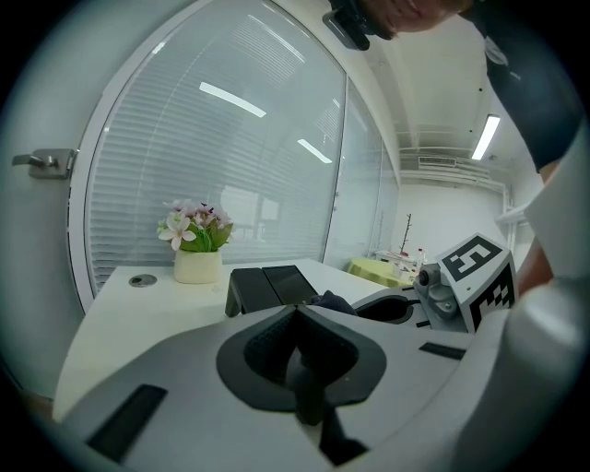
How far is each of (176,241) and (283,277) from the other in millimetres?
215

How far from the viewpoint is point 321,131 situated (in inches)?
26.91

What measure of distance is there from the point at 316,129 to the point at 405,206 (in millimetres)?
3384

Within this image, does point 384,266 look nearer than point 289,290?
No

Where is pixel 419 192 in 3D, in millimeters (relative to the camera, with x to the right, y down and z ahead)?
(3035, -1120, 2637)

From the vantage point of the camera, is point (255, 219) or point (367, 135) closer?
point (255, 219)

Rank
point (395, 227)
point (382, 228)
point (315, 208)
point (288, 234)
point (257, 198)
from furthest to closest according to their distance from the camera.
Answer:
point (395, 227), point (382, 228), point (315, 208), point (288, 234), point (257, 198)

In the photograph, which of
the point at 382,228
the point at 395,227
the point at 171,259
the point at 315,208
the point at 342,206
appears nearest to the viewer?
the point at 171,259

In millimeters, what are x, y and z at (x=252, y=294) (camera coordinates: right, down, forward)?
(-52, 69, 160)

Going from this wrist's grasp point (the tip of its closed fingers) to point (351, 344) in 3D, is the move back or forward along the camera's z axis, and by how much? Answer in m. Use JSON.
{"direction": "back", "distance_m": 0.055}

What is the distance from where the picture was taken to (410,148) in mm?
2221

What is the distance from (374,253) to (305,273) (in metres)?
1.78

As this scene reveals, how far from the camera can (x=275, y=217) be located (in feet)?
1.95

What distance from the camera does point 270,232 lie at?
0.59 meters

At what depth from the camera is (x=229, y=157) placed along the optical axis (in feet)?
1.34

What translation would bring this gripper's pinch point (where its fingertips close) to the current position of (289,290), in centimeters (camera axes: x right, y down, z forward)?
(-1.5, 2.2, 8.3)

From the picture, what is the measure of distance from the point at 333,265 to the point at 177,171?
40.50 inches

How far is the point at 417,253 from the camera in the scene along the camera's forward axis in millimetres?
2613

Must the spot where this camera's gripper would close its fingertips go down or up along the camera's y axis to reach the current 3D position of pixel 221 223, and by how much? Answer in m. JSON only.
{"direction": "up", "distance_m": 0.092}

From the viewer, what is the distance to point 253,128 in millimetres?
435

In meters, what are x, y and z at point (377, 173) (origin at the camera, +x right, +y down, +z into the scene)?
(1.003, -0.785, 1.467)

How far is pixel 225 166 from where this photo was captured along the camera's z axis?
1.339 ft

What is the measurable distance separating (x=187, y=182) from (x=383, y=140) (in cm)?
231.8

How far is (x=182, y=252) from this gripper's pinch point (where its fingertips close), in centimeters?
30.5

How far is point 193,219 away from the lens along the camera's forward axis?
0.26m

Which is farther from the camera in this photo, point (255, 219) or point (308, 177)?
point (308, 177)

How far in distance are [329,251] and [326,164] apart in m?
0.56
